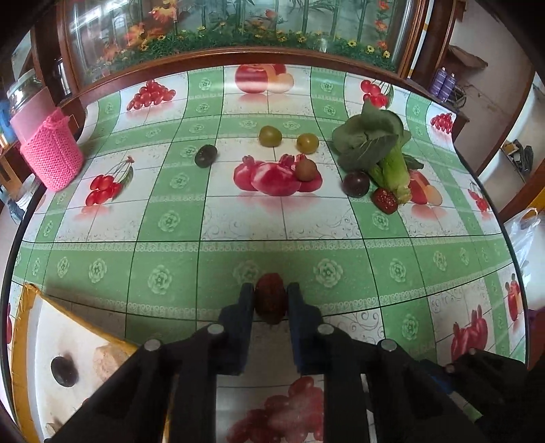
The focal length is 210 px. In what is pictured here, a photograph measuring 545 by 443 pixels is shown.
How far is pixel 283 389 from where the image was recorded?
0.108 metres

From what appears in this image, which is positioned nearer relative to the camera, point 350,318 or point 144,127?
point 350,318

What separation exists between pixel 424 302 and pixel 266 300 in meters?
0.144

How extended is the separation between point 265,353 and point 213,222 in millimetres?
108

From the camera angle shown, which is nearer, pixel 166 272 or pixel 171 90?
pixel 166 272

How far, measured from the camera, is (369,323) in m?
0.132

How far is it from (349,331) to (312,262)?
2.34 inches

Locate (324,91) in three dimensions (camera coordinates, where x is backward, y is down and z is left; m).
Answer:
(-0.268, -0.229, -0.088)

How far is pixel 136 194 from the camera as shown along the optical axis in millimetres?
178

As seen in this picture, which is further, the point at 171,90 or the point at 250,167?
the point at 171,90

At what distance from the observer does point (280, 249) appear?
159 mm

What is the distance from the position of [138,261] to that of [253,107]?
0.824 feet

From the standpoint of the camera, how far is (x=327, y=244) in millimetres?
164

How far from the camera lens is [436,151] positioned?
0.914 ft

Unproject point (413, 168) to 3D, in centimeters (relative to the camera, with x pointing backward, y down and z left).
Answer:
(-19.9, -8.0, -17.3)

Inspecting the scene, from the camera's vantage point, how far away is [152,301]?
0.426ft

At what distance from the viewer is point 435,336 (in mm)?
125
